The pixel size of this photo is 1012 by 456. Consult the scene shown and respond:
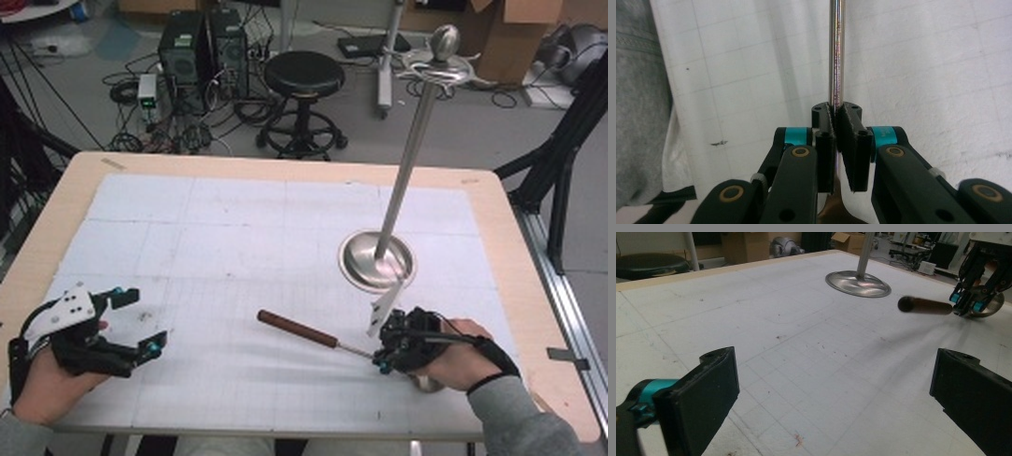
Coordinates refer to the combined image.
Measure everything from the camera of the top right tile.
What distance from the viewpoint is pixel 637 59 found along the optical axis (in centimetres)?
17.5

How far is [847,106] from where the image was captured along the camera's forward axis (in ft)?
0.313

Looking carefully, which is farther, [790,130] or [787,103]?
[787,103]

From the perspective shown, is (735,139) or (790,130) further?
(735,139)

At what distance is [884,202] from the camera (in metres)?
0.067

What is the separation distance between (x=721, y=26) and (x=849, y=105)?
0.310 ft

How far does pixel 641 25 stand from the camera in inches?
6.96

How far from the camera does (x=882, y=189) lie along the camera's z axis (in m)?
0.067

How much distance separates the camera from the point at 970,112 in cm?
11.6

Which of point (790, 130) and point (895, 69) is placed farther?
point (895, 69)

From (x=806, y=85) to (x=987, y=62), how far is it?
105 millimetres

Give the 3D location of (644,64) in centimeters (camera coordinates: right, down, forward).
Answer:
(-15.1, -4.3, 18.0)

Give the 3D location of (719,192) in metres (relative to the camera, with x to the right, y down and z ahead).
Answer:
(-0.026, 0.022, 0.055)

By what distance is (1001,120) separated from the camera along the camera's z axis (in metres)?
0.115

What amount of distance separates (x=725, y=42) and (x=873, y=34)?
3.55 inches

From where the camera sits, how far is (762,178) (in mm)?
66

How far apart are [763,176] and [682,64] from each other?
0.103m
